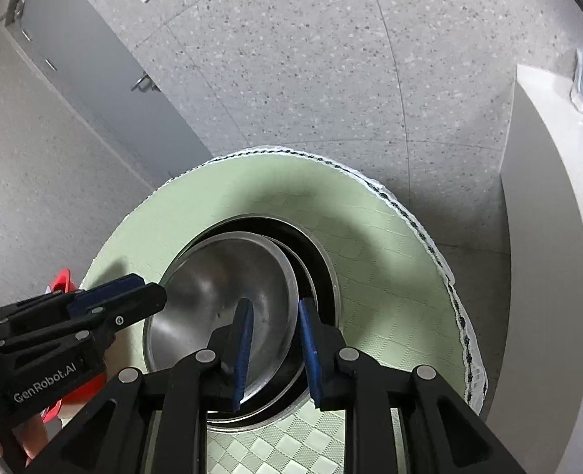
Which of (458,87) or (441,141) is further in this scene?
(441,141)

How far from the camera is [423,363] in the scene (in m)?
0.139

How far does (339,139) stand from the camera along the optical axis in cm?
78.9

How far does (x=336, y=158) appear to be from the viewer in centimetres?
86.7

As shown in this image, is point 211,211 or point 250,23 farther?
point 250,23

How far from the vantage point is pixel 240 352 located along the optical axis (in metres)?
0.081

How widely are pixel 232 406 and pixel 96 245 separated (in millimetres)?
1843

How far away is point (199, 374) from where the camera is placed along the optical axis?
0.065 m

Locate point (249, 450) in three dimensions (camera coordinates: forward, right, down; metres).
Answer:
(0.143, -0.028, 0.160)

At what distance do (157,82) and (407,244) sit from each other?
3.339 feet

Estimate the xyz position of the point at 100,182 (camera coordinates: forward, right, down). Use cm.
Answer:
(133.2, -125.8, -36.6)

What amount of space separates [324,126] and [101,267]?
720 millimetres

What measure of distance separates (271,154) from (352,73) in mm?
452

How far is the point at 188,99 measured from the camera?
0.818m

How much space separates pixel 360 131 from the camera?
730 millimetres

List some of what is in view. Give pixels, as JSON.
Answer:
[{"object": "steel bowl", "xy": [219, 291]}]

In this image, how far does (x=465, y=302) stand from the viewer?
85.5 cm

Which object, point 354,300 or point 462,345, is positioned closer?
point 462,345
